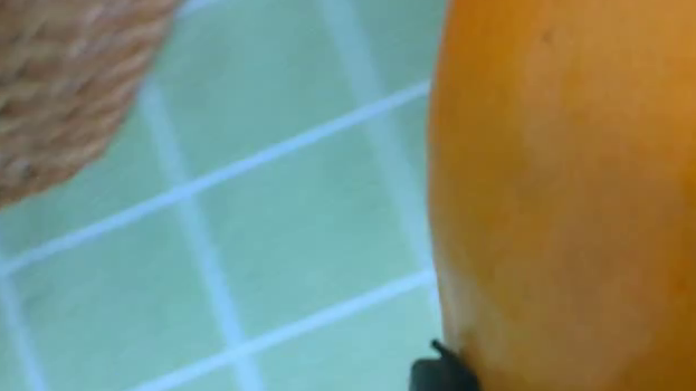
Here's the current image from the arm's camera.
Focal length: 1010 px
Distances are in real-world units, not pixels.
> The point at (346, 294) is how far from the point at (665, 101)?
15.6 centimetres.
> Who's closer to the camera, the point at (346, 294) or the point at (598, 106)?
The point at (598, 106).
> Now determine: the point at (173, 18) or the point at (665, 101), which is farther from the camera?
The point at (173, 18).
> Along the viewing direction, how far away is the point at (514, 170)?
8.1 centimetres.
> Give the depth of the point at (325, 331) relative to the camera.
22.3 centimetres.
